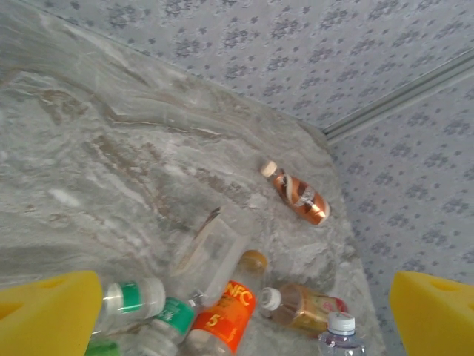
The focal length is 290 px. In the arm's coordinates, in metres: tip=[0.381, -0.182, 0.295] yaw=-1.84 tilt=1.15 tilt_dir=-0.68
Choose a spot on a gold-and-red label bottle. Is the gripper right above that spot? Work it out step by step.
Gold-and-red label bottle: at (307, 305)
Spot straight below the gripper: (48, 328)
Gap right in the image ≈ 0.322 m
Gap up in the image ≈ 0.043 m
Image right, in the arm's axes = (cos(yaw), sin(yaw)) = (cos(-1.84), sin(-1.84)) = (-0.266, -0.964)
Image up, in the arm's axes = (-sin(yaw), cos(yaw)) = (0.964, -0.266)
Move = gap right · image right + gap up · image up = 0.322 · (-0.266, -0.964) + 0.043 · (0.964, -0.266) = (-0.044, -0.322) m
New position = tip + move = (0.381, -0.182) + (-0.044, -0.322) = (0.337, -0.504) m
Length of the move = √((-0.044)² + (-0.322)²) = 0.325 m
Lined up (within 0.02 m)? 0.325 ≥ 0.02, so no
